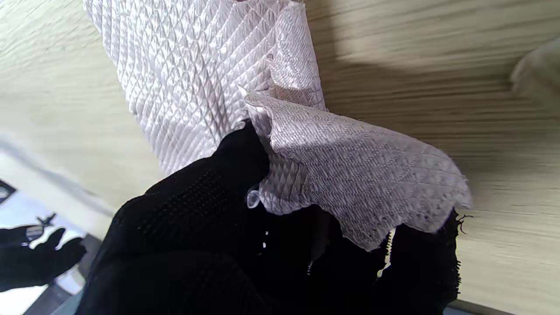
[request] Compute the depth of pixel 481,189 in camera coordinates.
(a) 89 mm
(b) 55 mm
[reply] a
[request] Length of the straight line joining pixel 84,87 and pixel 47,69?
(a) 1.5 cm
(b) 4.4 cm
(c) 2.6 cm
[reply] c
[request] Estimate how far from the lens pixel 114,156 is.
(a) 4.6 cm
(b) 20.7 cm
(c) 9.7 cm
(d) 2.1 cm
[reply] b
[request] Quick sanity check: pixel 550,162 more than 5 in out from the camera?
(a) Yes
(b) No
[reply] b
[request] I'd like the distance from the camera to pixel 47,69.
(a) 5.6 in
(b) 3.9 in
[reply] a
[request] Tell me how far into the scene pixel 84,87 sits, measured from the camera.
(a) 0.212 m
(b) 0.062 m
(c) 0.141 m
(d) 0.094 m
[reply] c
